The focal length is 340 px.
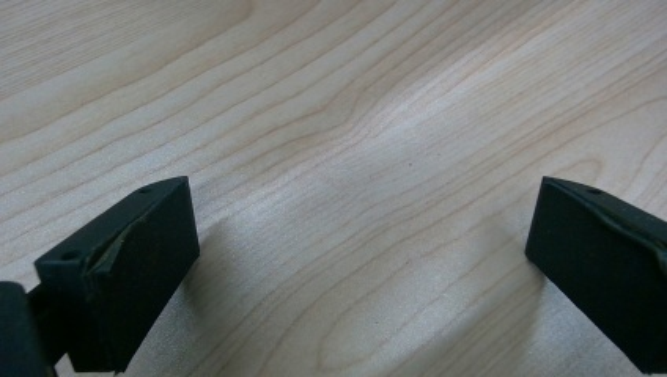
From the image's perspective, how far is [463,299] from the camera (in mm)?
117

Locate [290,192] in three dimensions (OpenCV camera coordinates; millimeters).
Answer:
(-16, 2, 130)

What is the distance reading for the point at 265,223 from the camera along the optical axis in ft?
0.41

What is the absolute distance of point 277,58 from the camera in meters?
0.16

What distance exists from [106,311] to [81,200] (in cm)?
8.4

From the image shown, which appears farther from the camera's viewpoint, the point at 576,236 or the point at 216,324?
the point at 216,324

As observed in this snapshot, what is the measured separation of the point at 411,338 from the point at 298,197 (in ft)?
0.21

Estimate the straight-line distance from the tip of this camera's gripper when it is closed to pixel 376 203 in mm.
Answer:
18

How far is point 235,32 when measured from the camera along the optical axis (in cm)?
16.2

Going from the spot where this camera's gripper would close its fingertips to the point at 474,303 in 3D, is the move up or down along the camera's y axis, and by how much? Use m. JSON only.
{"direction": "down", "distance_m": 0.033}

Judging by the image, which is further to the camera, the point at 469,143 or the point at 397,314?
the point at 469,143

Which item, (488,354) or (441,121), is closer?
(488,354)

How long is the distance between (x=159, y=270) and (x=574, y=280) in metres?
0.10

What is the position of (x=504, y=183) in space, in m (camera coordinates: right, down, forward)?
(0.068, -0.002, 0.134)

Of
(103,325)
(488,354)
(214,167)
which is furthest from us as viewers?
(214,167)

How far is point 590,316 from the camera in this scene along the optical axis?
7.7 cm

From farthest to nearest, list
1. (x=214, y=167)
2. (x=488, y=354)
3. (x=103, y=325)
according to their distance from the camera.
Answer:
(x=214, y=167), (x=488, y=354), (x=103, y=325)

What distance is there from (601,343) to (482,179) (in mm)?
64

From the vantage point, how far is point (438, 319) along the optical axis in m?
0.11

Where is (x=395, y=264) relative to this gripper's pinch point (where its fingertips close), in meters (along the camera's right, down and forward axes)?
(0.012, 0.021, 0.008)

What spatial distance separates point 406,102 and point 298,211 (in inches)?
2.66

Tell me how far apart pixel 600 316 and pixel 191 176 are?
131 millimetres

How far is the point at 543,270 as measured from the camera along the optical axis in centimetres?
9.2

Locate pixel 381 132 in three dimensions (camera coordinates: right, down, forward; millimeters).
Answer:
(21, -23, 142)

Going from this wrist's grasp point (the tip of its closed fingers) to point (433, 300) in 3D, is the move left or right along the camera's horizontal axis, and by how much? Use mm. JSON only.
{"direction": "right", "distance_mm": 24}

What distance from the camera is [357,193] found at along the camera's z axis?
0.428 ft

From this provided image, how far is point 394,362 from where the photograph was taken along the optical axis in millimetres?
109
